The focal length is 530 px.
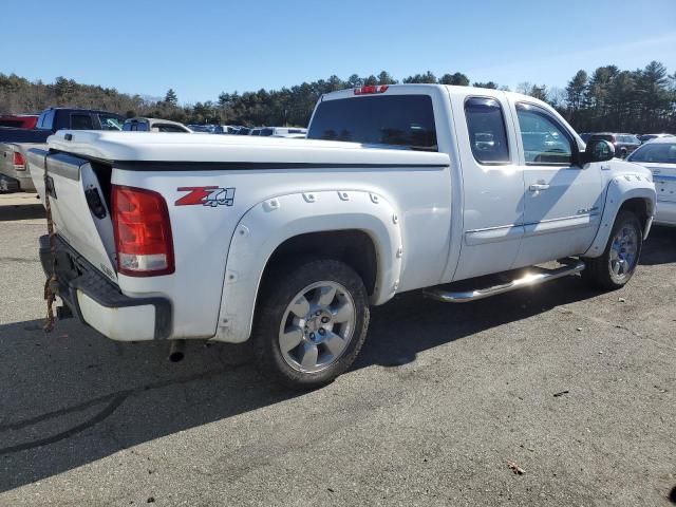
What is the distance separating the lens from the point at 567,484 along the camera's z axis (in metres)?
2.67

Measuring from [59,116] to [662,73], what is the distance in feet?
231

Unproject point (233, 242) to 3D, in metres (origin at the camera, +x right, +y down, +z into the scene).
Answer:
(-0.55, -0.06, 2.80)

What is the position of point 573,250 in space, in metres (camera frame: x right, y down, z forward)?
(2.32, -0.03, 5.25)

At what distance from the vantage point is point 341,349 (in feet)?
11.6

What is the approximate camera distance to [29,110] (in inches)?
2184

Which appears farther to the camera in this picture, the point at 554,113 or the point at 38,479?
the point at 554,113

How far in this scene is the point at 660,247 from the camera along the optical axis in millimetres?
8672

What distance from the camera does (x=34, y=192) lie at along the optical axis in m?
10.2

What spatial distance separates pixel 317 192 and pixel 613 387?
2498 mm

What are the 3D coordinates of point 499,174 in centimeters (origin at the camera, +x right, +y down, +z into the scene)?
(128, -63, 423)

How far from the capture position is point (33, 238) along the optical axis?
7.78m

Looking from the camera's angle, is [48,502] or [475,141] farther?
[475,141]

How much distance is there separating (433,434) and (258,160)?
6.02ft

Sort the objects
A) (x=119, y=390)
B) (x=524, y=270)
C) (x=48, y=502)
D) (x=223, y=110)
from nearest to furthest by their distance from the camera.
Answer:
(x=48, y=502) → (x=119, y=390) → (x=524, y=270) → (x=223, y=110)

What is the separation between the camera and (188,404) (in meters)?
3.28

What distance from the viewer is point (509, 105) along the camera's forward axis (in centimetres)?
457

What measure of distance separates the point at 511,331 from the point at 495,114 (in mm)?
1880

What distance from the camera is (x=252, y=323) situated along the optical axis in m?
3.18

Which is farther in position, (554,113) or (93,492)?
(554,113)

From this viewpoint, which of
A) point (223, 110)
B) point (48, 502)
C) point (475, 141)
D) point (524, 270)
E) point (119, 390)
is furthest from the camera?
point (223, 110)

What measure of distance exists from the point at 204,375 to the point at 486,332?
245 centimetres

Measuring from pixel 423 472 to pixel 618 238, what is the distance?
424 centimetres
